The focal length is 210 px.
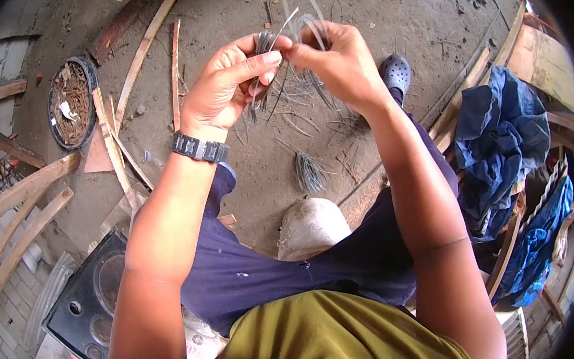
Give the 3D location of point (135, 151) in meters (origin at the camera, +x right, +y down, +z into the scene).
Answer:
(-0.656, -0.129, 0.742)

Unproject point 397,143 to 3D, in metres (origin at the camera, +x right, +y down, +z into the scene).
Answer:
(0.130, -0.043, 0.221)

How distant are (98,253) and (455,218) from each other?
133.0 centimetres

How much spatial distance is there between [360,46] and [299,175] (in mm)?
629

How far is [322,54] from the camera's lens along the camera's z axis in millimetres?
187

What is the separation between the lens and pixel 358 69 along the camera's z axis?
187mm

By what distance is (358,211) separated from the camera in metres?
0.898

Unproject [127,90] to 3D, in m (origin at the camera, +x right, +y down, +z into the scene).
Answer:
(-0.643, -0.376, 0.621)

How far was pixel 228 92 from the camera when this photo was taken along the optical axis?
203 mm

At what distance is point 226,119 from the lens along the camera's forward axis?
245 millimetres

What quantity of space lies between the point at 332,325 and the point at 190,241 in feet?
0.715

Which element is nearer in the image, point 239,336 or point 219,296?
point 239,336

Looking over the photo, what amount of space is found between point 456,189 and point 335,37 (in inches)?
13.33

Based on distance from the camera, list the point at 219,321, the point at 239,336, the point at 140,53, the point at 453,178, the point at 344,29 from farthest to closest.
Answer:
1. the point at 140,53
2. the point at 219,321
3. the point at 453,178
4. the point at 239,336
5. the point at 344,29

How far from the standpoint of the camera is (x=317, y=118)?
2.429ft

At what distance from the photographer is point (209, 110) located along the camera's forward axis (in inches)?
8.33

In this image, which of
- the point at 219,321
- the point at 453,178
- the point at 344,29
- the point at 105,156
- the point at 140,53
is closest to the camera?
the point at 344,29

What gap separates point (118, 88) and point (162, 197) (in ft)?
2.632

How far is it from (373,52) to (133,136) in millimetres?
1029

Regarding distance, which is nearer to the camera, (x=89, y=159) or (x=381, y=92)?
(x=381, y=92)

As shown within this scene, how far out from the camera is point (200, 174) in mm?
243

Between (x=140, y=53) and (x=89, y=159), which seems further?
(x=89, y=159)

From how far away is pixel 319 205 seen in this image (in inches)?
31.32
